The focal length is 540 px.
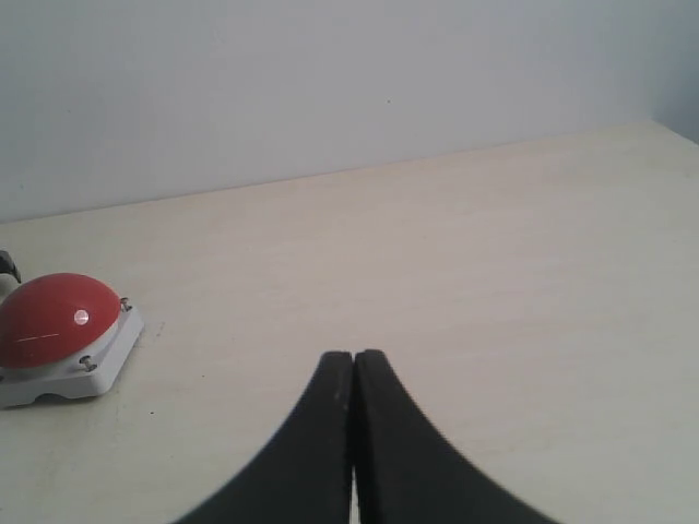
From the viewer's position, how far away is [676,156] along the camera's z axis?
23.84 inches

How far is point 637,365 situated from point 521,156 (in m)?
0.35

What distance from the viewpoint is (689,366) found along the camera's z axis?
35.3 centimetres

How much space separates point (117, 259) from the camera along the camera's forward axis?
0.56m

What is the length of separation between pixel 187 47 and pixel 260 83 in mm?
85

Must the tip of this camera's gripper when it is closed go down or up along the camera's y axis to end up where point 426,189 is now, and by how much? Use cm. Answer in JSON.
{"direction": "up", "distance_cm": 9.5}

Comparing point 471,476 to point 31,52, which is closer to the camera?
point 471,476

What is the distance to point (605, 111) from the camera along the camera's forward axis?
684 mm

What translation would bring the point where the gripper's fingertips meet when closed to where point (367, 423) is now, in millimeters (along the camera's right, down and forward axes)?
(2, -4, -31)

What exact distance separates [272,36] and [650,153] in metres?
0.45

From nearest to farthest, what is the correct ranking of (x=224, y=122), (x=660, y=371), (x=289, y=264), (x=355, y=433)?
(x=355, y=433), (x=660, y=371), (x=289, y=264), (x=224, y=122)

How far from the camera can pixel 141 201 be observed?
2.255 ft

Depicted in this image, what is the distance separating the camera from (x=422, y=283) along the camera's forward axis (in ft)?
1.52

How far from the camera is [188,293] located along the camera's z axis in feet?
1.63

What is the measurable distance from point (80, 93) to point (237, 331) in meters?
0.36

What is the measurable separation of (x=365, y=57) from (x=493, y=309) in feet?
1.11

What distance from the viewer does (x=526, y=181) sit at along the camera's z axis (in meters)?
0.60

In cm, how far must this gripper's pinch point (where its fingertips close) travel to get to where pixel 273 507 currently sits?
5.8

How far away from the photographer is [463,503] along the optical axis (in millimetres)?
64

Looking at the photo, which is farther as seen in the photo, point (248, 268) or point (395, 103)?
point (395, 103)

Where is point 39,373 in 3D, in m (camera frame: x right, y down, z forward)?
(-0.216, 0.092, 0.381)

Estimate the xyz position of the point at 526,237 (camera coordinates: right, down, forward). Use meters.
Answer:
(0.167, -0.005, 0.505)

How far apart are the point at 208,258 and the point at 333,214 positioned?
0.464 ft

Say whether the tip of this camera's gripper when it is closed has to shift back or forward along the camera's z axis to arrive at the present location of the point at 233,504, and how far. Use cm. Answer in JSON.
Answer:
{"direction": "back", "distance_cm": 5.6}

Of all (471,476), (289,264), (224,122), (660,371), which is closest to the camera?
(471,476)

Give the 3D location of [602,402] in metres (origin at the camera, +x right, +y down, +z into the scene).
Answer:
(0.158, 0.099, 0.337)
